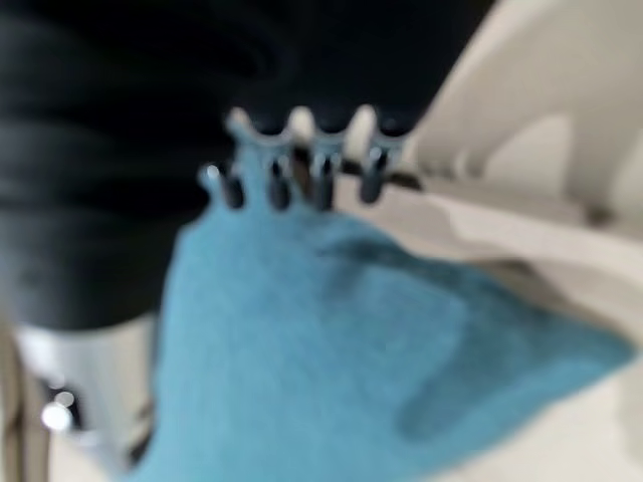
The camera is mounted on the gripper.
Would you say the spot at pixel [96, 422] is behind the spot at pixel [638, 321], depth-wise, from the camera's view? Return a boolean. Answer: False
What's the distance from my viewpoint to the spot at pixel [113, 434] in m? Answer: Roughly 0.11 metres from the viewpoint.
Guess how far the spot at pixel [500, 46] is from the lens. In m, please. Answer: The depth is 0.19 metres.
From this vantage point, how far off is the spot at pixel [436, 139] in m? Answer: 0.23 metres from the camera.
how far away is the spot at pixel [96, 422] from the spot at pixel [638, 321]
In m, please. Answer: It comes to 0.28 metres.
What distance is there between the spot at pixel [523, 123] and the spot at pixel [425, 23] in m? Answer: It comes to 0.18 metres.
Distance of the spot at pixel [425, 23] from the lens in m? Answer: I'd estimate 0.06 metres.
